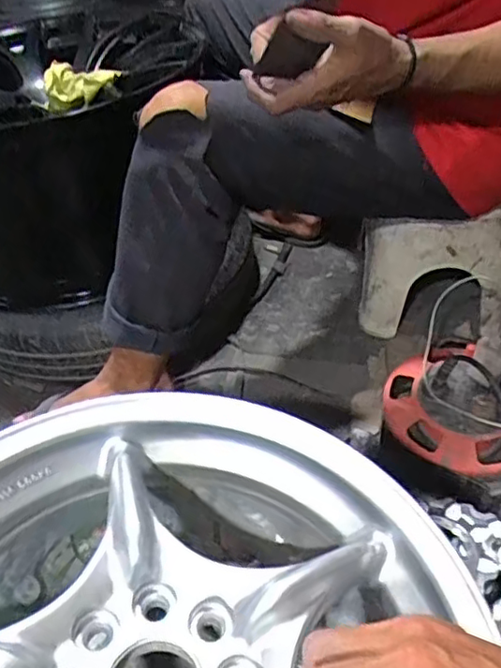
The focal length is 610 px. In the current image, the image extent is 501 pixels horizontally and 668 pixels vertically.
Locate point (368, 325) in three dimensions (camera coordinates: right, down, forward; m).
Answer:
(0.192, -0.014, 0.983)

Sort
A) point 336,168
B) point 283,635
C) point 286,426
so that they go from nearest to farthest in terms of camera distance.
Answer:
point 283,635 → point 286,426 → point 336,168

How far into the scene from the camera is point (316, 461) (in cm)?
47.2

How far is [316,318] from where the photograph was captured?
40.12 inches

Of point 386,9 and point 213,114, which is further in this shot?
point 386,9

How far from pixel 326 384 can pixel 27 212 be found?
1.662ft

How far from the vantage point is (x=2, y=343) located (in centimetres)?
89.0

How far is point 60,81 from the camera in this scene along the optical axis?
0.807m

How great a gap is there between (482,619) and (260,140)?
493 mm

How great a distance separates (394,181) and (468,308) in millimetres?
384

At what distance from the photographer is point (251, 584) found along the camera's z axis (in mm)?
404

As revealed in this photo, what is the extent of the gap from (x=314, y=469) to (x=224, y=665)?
15.2cm

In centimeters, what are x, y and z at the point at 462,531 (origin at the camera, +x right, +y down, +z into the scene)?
(24.7, 23.0, 70.9)

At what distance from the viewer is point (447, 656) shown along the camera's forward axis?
0.896 ft

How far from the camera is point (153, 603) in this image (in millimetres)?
410

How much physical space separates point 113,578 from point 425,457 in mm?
466

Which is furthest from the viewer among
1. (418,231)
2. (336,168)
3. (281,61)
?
(418,231)

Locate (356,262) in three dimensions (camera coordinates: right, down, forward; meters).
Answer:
(0.194, -0.131, 1.107)

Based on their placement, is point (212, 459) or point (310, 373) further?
point (310, 373)

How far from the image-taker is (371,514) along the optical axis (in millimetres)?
449

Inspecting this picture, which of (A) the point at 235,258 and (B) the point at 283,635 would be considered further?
(A) the point at 235,258

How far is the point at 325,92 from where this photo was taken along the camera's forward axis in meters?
0.532

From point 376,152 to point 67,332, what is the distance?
1.604 ft
